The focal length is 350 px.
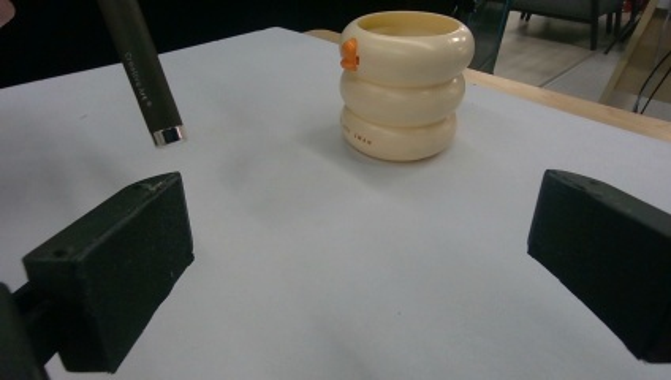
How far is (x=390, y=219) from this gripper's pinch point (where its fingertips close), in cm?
12.9

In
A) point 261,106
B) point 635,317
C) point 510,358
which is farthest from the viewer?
point 261,106

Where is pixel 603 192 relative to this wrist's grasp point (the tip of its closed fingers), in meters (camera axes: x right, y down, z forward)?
(0.050, -0.006, -0.038)

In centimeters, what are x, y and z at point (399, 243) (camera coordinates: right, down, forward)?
(4.1, 3.4, 22.0)

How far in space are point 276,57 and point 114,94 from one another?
21.6 cm

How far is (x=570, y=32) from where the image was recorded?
10.120 feet

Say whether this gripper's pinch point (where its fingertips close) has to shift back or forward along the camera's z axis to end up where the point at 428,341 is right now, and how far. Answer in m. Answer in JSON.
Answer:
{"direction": "forward", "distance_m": 0.057}

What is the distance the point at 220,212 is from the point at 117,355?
18.7 cm

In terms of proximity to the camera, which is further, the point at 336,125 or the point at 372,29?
the point at 336,125

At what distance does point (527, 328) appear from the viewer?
0.568 feet

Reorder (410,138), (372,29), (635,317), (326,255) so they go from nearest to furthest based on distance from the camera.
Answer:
(635,317) < (326,255) < (410,138) < (372,29)

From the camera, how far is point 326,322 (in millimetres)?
178

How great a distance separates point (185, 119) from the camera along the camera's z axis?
14.04 inches

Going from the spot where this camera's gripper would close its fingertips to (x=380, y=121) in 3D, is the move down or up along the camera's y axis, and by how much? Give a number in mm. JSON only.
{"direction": "up", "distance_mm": 60}

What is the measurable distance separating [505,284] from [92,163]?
33.1cm

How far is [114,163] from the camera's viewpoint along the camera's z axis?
0.294 metres

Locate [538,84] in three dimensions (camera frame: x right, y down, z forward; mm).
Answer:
(1297, -668, 2173)

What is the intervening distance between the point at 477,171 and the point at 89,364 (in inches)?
10.75

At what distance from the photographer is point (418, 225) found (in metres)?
0.232

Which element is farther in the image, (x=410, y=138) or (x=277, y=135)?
(x=277, y=135)

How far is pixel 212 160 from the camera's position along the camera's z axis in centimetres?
29.8

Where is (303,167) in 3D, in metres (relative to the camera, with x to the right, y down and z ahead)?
(-0.026, -0.019, 0.287)

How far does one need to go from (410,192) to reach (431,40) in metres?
0.107

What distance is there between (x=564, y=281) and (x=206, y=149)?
0.292 metres

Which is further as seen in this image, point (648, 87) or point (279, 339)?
point (648, 87)

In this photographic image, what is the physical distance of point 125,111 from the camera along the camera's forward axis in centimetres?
37.2

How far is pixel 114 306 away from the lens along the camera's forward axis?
6.2 cm
